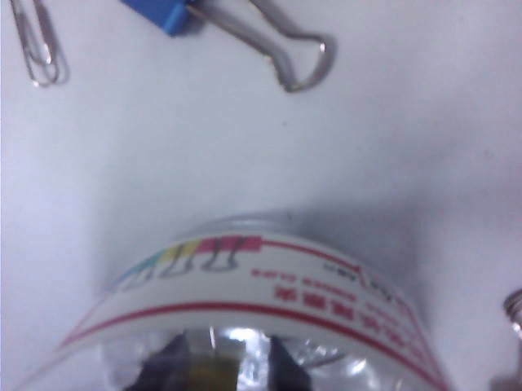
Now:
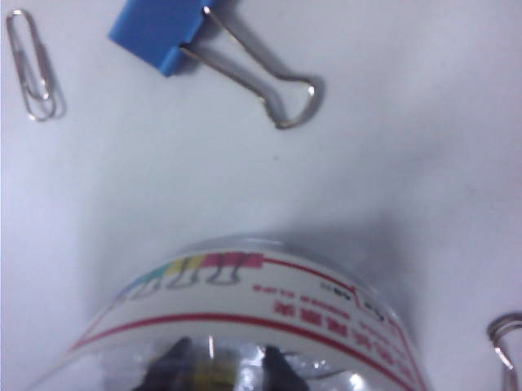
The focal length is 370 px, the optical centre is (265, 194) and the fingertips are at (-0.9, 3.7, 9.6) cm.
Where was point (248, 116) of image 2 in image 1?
[255, 80]
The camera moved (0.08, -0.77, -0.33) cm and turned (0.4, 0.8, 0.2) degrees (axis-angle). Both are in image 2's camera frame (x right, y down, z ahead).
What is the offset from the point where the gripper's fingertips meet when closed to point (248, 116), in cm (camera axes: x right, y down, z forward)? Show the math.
Match in image 1: (255, 80)
Lens distortion: small
With the camera's turn undone = (255, 80) rotated by (-0.4, -0.8, -0.2) degrees = (249, 83)
Disparity in y = 83 - 116 = -33 px
Pixels from centre = 83 - 194 = -111 px
Depth = (focal length * move down - pixels from centre * move ahead) / disparity = (370 * (-0.77) - (-111) * (-0.33)) / (-33) = (-284.9 - 36.63) / (-33) = -321.53 / (-33) = 9.7 cm
Right of the camera = (x - centre x) * depth / focal length = (248 - 265) * 9.7 / 370 = -0.4 cm
Down from the camera = (y - centre y) * depth / focal length = (116 - 194) * 9.7 / 370 = -2.0 cm
From the fingertips = (right, down, depth) - fingertips = (-0.4, -2.0, 9.7) - (-0.9, 3.7, 9.6) = (0.5, -5.7, 0.1) cm
Between the fingers? no
